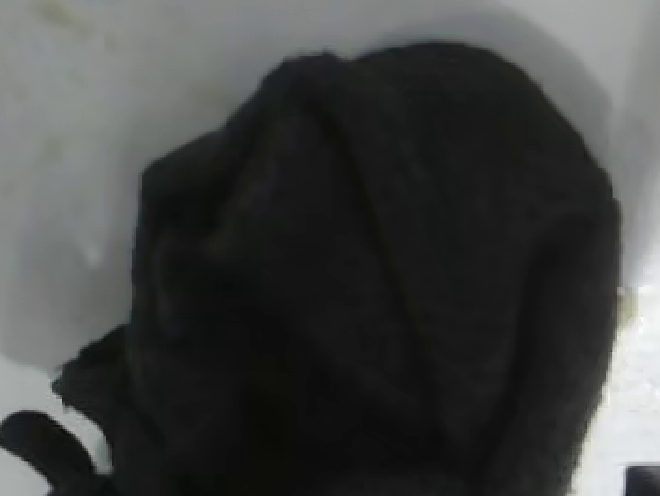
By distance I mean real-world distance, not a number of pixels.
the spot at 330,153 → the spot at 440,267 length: 1.7 cm.
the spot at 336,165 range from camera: 10.3 cm.
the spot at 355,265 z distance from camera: 10.3 cm.
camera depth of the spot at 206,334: 10.8 cm.
